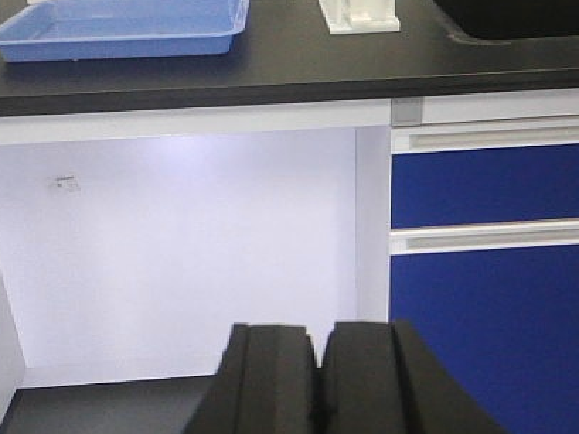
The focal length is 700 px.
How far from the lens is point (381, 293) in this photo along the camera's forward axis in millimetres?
1002

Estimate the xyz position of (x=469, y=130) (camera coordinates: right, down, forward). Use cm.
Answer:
(21.8, -10.4, 83.4)

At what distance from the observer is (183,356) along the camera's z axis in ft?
4.677

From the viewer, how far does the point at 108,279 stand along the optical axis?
1.333 metres

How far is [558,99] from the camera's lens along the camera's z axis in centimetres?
81.1

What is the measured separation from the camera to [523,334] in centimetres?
97.1

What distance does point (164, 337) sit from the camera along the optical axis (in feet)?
4.595

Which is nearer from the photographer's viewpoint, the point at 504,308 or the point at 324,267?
the point at 504,308

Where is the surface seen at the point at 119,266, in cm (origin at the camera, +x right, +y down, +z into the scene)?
(-31.6, 9.2, 132.2)

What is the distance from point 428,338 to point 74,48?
0.603 m

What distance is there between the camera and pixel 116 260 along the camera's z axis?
1.316 m

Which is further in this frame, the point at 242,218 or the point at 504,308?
the point at 242,218

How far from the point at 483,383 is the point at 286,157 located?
50.0cm

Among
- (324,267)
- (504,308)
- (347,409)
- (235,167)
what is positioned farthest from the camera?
(324,267)

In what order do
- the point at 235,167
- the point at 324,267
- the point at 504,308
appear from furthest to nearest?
the point at 324,267
the point at 235,167
the point at 504,308

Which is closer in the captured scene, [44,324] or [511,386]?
[511,386]

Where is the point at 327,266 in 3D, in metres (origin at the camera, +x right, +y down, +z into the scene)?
(0.074, 0.095, 1.338)

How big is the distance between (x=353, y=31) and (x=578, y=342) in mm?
541

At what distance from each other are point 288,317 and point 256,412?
4.343 ft

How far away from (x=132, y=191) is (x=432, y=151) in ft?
2.003

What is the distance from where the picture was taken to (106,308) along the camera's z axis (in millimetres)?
1365

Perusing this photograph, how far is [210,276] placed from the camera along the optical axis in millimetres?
1340

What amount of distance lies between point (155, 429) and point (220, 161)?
0.520 meters
